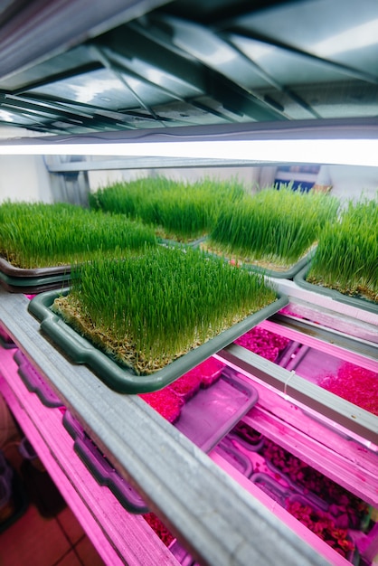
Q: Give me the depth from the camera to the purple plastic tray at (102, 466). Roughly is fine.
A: About 63 cm
